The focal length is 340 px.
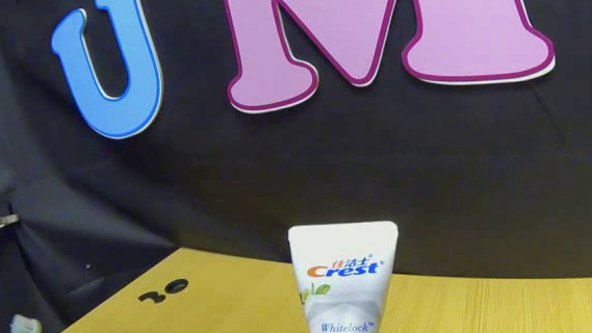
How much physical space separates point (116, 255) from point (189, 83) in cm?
62.0

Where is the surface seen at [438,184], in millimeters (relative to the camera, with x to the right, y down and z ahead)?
(166, 22, 364)

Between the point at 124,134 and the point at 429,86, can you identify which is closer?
the point at 429,86

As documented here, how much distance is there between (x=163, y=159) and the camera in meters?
0.556

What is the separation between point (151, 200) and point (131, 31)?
15.13 inches

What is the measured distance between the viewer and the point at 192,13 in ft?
1.251

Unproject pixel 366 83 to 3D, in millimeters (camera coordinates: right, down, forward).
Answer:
(72, -100, 338)

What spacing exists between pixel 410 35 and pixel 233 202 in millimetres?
392

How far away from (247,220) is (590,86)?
53.6cm

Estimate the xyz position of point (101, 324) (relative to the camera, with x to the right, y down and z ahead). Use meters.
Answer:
(-0.407, 0.337, 0.518)

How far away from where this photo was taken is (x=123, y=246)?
77.4 centimetres

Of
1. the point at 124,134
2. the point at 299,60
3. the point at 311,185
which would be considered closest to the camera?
the point at 299,60

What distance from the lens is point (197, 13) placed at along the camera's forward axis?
0.379 meters

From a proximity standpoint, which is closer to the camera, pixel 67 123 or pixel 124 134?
pixel 124 134

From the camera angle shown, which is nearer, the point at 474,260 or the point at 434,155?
the point at 434,155

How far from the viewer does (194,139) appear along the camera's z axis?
49.7 cm

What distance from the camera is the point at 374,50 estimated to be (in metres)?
0.316

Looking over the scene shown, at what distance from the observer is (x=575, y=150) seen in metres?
0.261

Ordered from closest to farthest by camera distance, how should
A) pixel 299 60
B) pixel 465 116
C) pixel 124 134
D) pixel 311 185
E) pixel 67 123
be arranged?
pixel 465 116, pixel 299 60, pixel 311 185, pixel 124 134, pixel 67 123

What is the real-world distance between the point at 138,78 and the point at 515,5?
1.642 ft

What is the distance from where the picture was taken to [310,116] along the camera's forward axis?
39.0cm

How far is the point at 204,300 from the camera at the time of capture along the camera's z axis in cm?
54.5

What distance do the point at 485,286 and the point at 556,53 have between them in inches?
14.26
